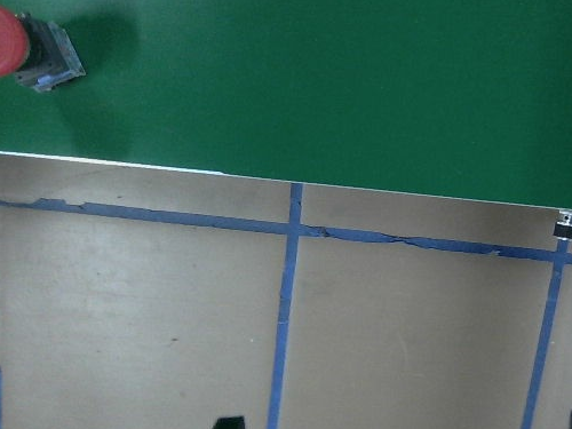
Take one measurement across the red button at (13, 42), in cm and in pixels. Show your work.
Real size ≈ 3.2 cm
Edge pixels: (13, 14), (13, 71)
Size in the image = 71 - 14 = 57 px
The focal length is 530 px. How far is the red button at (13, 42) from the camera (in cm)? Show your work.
Distance = focal length * real size / size in the image = 530 * 3.2 / 57 = 29.8 cm
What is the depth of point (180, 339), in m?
0.471
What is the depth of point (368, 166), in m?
0.379
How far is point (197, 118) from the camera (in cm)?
36.8
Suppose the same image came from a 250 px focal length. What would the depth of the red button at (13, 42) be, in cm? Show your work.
Distance = focal length * real size / size in the image = 250 * 3.2 / 57 = 14.0 cm
